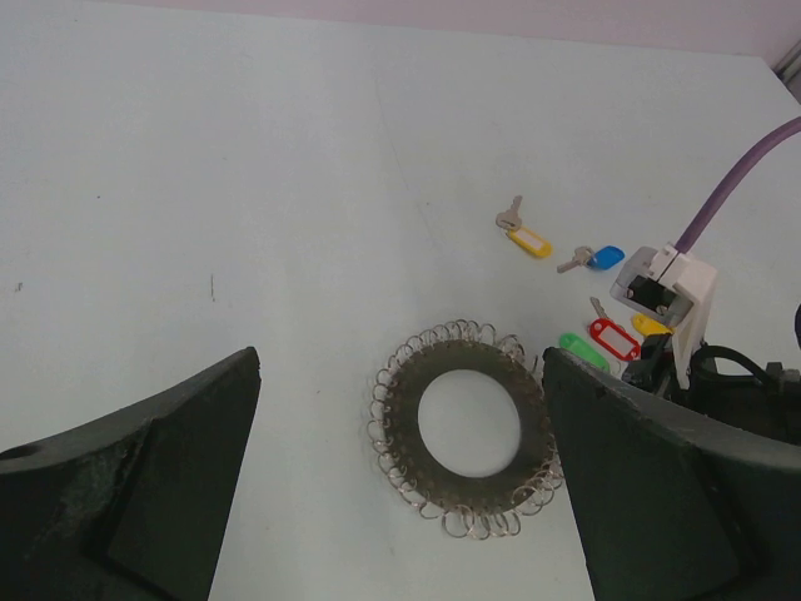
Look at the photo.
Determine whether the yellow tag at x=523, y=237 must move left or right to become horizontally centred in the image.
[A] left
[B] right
A
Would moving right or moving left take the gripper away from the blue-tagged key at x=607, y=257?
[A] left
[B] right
A
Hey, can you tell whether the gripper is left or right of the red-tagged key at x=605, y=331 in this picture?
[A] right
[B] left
B
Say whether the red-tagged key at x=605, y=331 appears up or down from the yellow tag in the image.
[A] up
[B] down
B
